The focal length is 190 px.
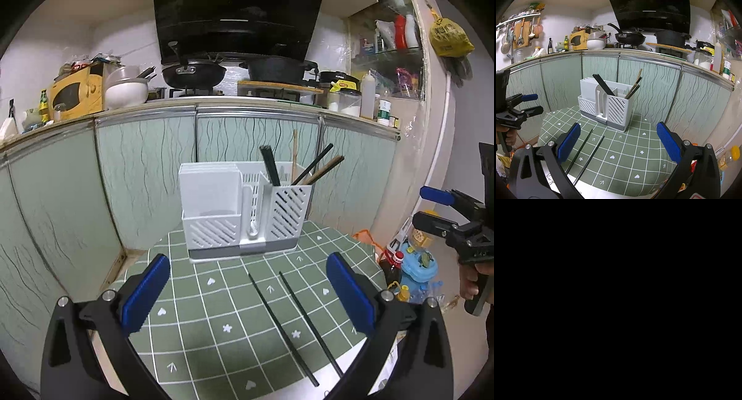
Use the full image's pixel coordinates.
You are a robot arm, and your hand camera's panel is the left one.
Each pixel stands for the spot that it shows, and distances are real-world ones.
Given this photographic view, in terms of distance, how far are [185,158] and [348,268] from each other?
2.168 ft

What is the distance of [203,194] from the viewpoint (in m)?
0.322

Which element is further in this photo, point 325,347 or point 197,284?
point 197,284

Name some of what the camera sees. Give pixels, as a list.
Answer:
- yellow bag (449,37)

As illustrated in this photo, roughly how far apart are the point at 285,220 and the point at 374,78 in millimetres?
828

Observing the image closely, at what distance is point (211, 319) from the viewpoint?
0.256 meters

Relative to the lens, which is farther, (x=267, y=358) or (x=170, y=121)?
(x=170, y=121)

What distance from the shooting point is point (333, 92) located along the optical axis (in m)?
0.685

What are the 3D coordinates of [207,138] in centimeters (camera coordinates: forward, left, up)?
(62.8, 13.7, 22.9)

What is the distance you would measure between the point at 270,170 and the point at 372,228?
2.939 feet

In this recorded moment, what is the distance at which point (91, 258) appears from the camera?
1.869ft

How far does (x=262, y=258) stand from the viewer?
0.387 meters

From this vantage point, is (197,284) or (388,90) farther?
(388,90)

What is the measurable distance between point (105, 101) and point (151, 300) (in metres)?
0.810

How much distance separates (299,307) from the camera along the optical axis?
28.1 centimetres

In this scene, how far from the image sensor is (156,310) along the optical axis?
9.95 inches

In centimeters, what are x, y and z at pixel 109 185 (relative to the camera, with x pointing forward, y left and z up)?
(67.0, 59.8, 8.1)

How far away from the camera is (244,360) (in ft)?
0.650
